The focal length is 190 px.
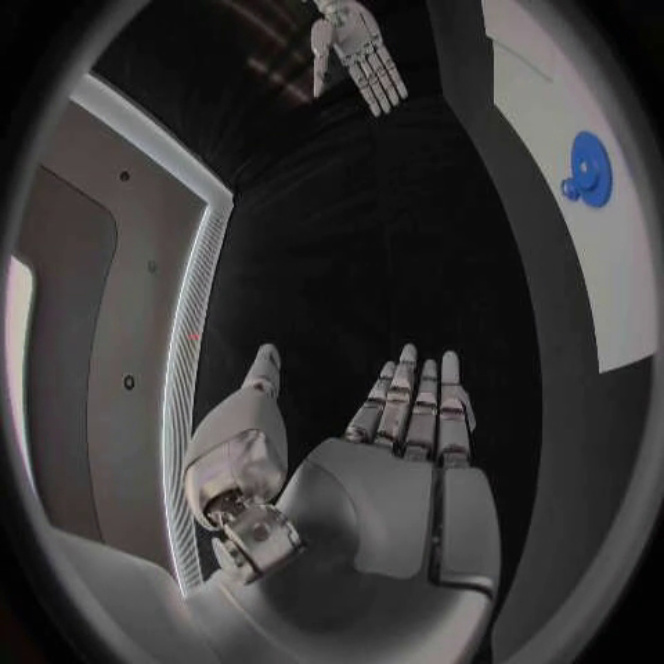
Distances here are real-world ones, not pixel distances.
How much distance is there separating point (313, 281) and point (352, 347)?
32.5 centimetres

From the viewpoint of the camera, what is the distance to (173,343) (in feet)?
3.318

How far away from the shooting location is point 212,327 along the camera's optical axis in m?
1.166

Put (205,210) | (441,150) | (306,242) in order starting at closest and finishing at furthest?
1. (441,150)
2. (306,242)
3. (205,210)

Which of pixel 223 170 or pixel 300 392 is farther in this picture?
pixel 223 170

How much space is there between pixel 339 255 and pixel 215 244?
43.80 inches

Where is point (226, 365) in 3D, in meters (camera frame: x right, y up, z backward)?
(-0.637, -0.156, -0.991)

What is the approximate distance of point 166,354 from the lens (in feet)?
3.175

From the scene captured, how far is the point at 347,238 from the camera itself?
0.745 meters

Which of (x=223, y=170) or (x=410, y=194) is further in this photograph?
(x=223, y=170)

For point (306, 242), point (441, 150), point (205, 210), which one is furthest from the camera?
point (205, 210)

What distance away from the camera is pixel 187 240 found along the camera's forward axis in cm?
104.1

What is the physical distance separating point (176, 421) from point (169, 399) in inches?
5.53

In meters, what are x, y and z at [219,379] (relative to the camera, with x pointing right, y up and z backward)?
(-0.707, -0.231, -1.012)

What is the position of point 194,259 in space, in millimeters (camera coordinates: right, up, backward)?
(-1020, 428, -1103)

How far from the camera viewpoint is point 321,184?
85.8 centimetres

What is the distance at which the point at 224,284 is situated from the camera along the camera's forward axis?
1.154 m

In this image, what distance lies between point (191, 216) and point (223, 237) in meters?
0.296

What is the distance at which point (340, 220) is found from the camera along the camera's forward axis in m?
0.773

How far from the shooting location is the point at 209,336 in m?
1.169

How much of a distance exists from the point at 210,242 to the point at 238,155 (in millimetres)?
566

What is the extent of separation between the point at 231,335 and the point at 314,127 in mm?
1163
